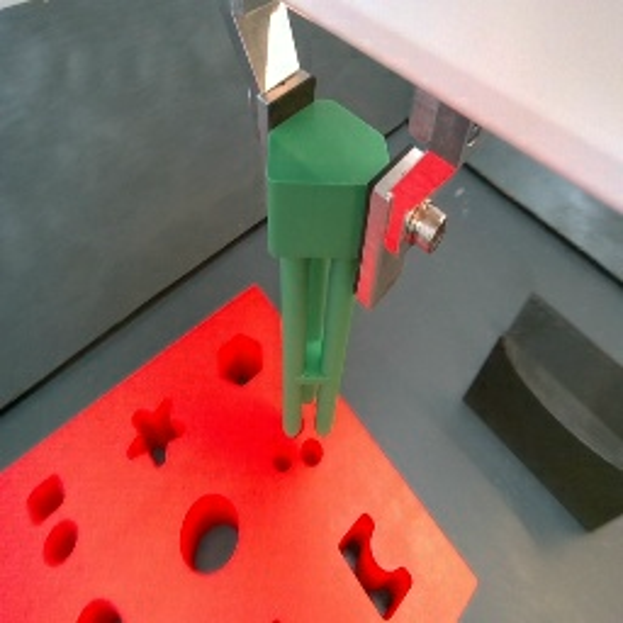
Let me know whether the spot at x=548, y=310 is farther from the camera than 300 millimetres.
Yes

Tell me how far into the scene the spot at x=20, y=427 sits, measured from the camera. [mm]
306 millimetres

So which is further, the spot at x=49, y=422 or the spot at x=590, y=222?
The spot at x=590, y=222

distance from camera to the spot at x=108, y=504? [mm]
235 millimetres

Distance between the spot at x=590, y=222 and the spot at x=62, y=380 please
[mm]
558 millimetres

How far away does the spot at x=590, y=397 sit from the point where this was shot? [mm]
336 millimetres

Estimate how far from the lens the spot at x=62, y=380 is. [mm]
327 millimetres

